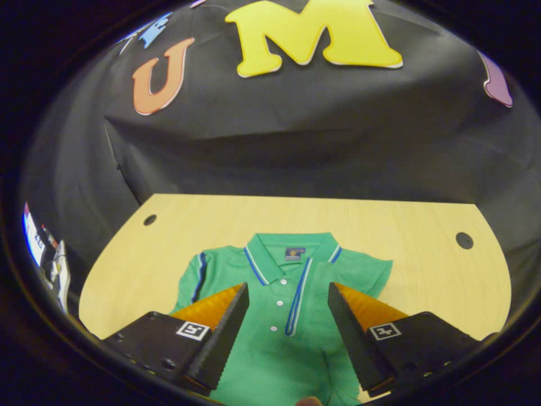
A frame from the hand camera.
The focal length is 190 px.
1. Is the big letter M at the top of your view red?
No, the letter M is yellow.
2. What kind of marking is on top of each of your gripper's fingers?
A black and white square tag
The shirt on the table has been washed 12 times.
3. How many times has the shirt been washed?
The shirt has been washed 12 times.
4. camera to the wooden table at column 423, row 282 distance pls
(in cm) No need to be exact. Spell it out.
Nineteen centimetres.
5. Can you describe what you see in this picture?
A green polo shirt lies on a light wooden table between two gripper fingers, with a black sheet and large colourful letters behind it.
